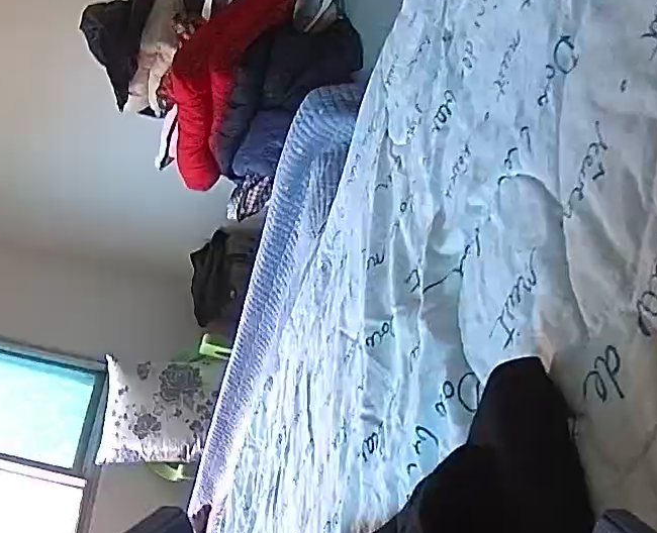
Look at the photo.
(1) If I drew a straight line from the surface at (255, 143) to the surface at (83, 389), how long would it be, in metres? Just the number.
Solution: 1.467
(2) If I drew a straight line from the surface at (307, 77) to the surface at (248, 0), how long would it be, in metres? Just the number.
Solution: 0.364
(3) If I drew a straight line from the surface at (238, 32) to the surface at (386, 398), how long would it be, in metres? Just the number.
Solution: 2.024
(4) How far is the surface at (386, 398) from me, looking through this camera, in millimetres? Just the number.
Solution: 414
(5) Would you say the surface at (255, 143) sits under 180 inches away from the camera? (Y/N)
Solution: Y
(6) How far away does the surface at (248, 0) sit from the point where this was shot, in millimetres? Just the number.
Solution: 2274
